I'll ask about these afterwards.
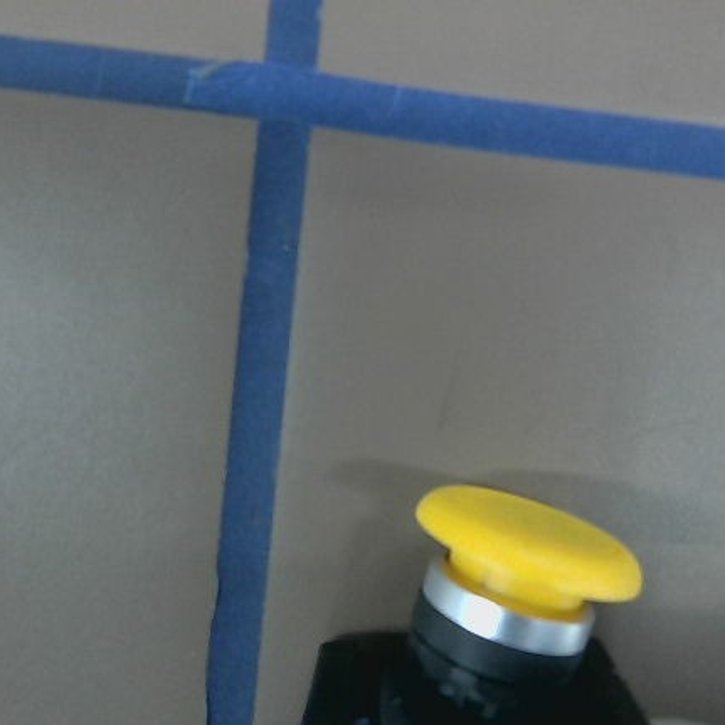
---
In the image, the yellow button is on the right.
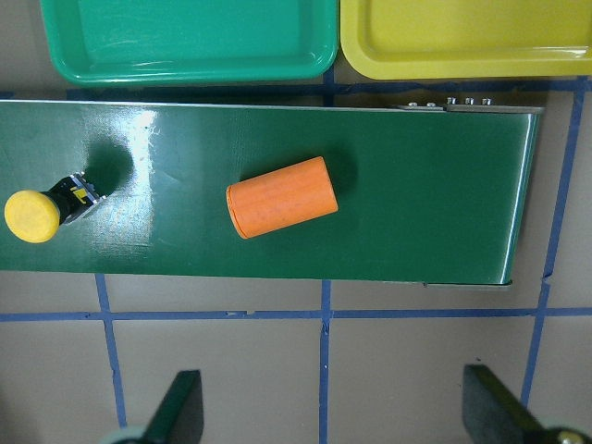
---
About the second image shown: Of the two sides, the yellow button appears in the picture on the left.
